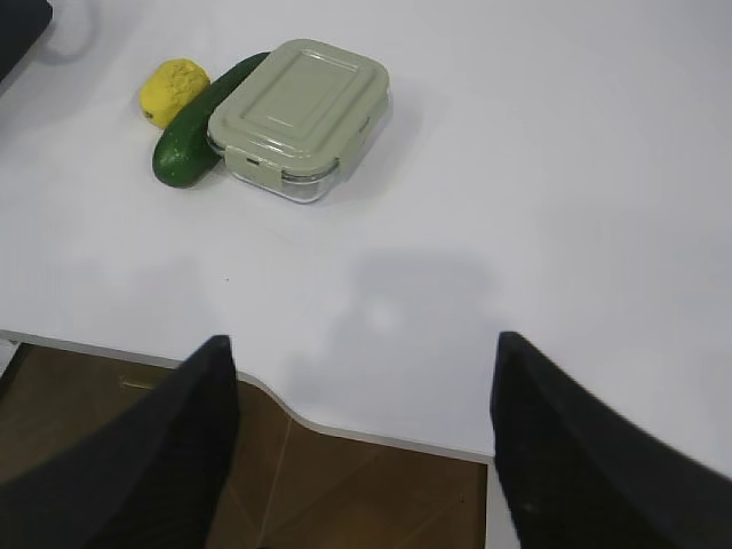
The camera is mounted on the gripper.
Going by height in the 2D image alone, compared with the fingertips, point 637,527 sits lower.
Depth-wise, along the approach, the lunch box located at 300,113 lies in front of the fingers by 31.8 cm.
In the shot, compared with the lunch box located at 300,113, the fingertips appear lower.
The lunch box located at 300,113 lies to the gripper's left.
